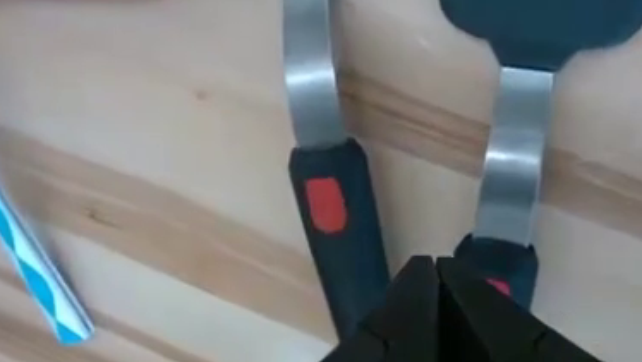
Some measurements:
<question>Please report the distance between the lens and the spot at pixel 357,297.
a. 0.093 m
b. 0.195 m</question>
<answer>b</answer>
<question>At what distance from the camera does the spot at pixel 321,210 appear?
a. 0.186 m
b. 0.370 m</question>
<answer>a</answer>
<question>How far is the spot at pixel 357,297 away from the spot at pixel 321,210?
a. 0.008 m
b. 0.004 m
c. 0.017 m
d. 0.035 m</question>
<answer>d</answer>
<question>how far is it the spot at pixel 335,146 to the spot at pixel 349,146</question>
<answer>0.004 m</answer>
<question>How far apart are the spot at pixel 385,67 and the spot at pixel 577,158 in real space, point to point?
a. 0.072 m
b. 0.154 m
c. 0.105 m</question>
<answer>a</answer>
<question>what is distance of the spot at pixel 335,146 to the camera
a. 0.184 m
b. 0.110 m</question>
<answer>a</answer>
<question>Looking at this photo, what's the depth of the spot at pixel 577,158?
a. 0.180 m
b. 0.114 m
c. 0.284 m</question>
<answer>a</answer>
